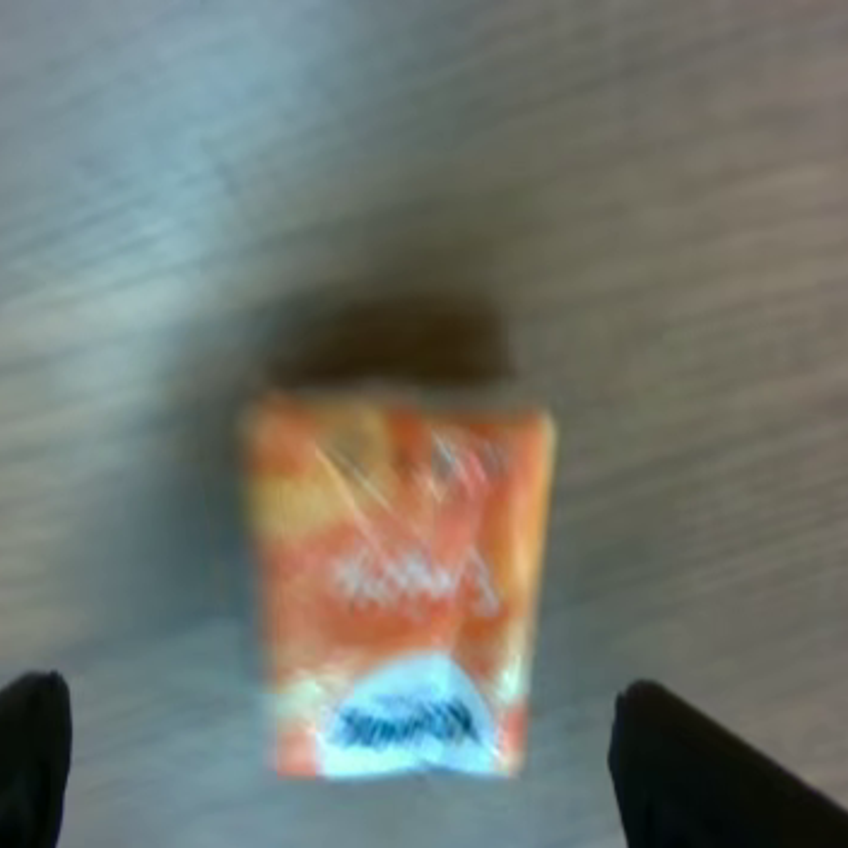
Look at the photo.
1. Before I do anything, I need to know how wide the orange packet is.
around 49 millimeters
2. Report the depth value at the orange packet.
around 132 millimeters
